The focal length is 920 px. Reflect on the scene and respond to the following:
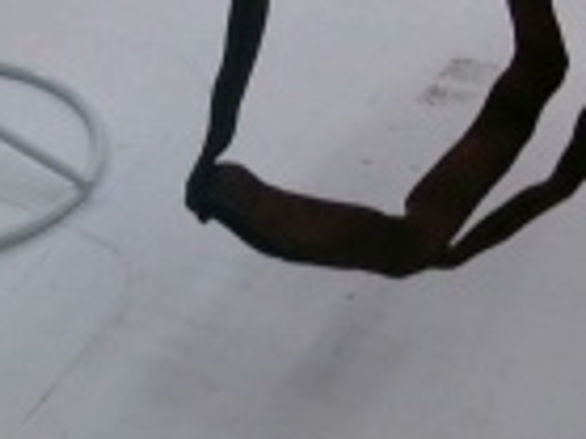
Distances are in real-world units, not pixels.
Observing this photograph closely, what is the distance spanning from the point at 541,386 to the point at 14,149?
0.220 m

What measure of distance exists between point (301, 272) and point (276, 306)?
0.020 metres

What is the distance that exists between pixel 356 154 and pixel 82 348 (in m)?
0.152

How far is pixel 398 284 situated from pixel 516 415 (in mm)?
64

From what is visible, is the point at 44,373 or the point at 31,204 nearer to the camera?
the point at 44,373

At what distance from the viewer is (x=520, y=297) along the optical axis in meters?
0.329

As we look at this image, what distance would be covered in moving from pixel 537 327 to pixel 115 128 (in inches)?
7.36

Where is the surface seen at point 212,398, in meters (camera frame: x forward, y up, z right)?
(0.277, -0.055, -0.025)

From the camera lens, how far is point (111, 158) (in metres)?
0.370

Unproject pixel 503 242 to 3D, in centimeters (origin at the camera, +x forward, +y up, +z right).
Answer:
(34.9, -1.0, 7.7)

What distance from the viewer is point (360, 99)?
16.58 inches

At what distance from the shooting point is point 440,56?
45.7 cm

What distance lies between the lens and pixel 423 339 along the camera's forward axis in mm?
307

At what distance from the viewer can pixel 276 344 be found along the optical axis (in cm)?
29.8

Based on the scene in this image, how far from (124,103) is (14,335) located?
144mm

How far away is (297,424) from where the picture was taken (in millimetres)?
273

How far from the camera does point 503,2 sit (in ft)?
1.677

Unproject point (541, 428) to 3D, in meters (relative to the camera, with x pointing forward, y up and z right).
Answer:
(0.283, -0.064, 0.076)

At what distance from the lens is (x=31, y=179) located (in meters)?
0.354
